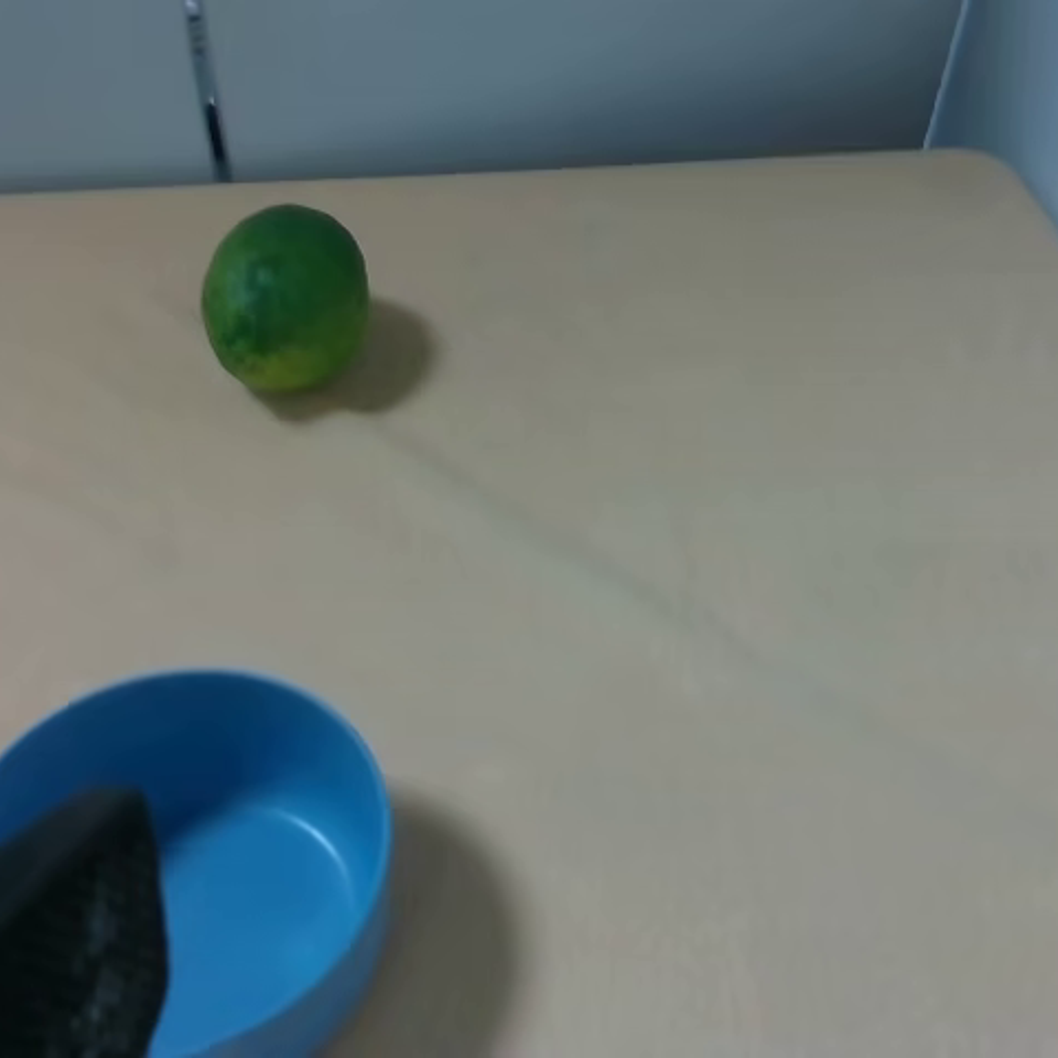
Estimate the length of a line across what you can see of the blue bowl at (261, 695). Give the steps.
Physical span ≈ 11.4 cm
Edge pixels: (48, 718), (365, 989)
Apparent span = sqrt((365 - 48)^2 + (989 - 718)^2) = 417 px
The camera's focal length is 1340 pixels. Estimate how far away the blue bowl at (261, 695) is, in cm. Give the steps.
Distance = focal length * physical span / apparent span = 1340 * 11.4 / 417 = 36.6 cm
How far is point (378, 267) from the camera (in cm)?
61.2
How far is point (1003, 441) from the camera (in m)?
0.57
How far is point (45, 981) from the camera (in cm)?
10.4
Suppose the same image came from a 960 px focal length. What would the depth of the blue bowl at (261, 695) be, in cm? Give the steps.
Distance = focal length * physical span / apparent span = 960 * 11.4 / 417 = 26.2 cm
